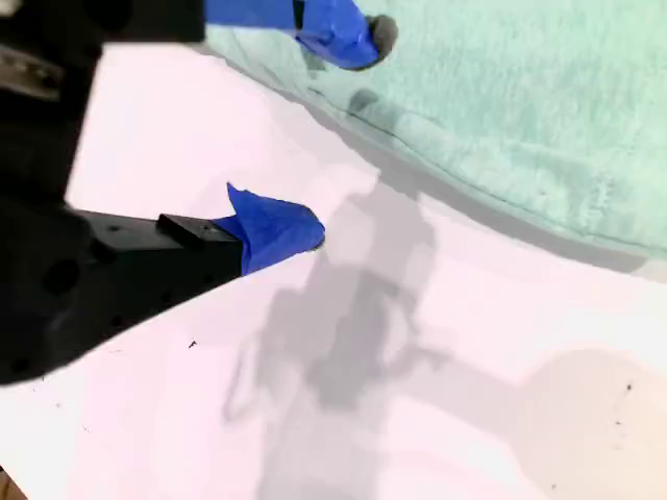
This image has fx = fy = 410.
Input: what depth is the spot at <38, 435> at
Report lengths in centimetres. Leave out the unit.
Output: 23.6
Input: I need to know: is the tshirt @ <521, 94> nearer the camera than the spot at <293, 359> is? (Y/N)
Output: Y.
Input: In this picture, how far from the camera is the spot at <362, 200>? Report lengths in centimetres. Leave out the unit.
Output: 15.3
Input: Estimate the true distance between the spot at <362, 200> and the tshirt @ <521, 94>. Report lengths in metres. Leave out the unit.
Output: 0.062
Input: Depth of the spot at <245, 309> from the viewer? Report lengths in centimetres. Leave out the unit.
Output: 17.7
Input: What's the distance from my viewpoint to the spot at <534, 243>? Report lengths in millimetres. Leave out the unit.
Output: 123
